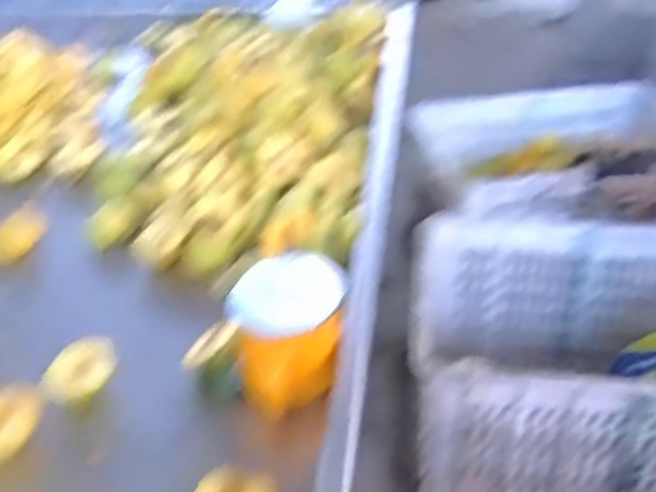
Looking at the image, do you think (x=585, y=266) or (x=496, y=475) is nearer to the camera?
(x=496, y=475)

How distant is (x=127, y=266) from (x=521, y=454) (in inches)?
21.90

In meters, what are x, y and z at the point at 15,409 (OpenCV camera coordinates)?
(-0.262, 0.137, 0.608)

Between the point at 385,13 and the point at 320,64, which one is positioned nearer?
the point at 320,64

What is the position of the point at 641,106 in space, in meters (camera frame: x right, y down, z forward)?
(0.672, -0.300, 1.596)

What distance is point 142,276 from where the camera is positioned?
84.7 cm

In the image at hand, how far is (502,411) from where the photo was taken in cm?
89.5

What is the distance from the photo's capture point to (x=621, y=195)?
3.866 feet

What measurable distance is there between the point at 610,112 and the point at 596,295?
583mm

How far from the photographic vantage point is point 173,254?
0.85 meters

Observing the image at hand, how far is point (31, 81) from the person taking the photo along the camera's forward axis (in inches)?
49.17

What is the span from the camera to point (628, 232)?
113.5 centimetres

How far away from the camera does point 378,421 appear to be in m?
1.15

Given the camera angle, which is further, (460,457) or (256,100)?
(256,100)

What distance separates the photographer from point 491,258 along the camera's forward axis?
119.7 cm

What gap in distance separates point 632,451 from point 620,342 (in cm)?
35.3

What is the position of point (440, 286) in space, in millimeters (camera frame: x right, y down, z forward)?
(187, 67, 1228)

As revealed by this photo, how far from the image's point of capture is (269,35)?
1483mm

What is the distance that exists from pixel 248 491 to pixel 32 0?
1521mm

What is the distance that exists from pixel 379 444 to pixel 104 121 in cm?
67.0

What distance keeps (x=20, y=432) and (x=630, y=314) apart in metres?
0.96

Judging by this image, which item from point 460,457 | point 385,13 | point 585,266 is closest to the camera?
point 460,457

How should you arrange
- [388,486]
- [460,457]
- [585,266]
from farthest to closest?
[585,266], [388,486], [460,457]
